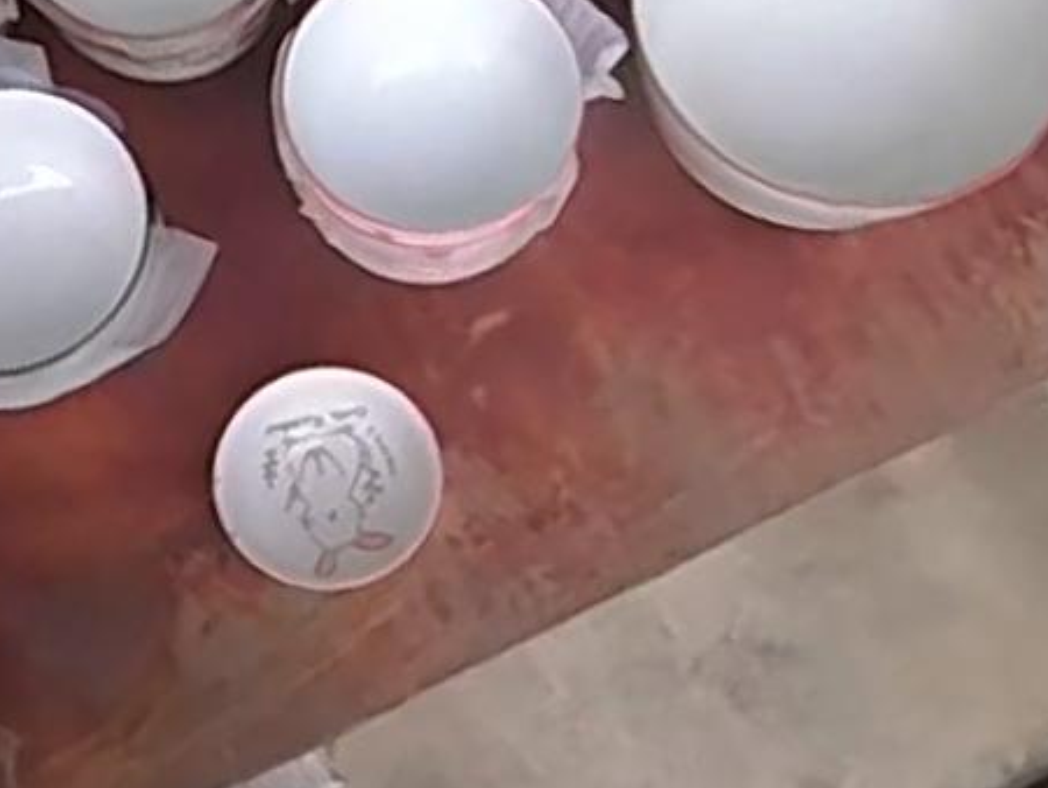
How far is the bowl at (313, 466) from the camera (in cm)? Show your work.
Edges: (209, 482), (445, 482)
Actual size ≈ 10.7 cm
Size in the image = 445 − 209 = 236 px
Focal length ≈ 1570 px
Depth = focal length × actual size / size in the image = 1570 × 10.7 / 236 = 71.2 cm
